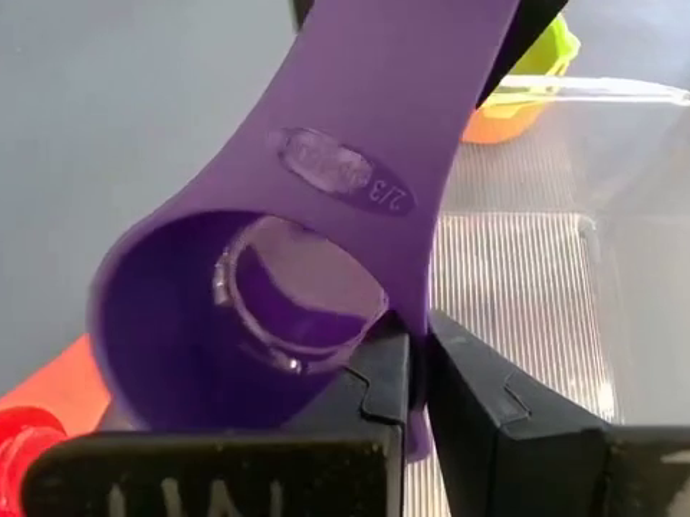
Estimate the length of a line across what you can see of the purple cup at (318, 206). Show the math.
Physical size ≈ 4.8 cm
Edge pixels: (233, 135), (426, 296)
Size in pixels = √((426 - 233)² + (296 - 135)²) = 251 px
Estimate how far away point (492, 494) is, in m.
0.060
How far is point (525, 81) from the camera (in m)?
0.198
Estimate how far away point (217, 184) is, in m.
0.090
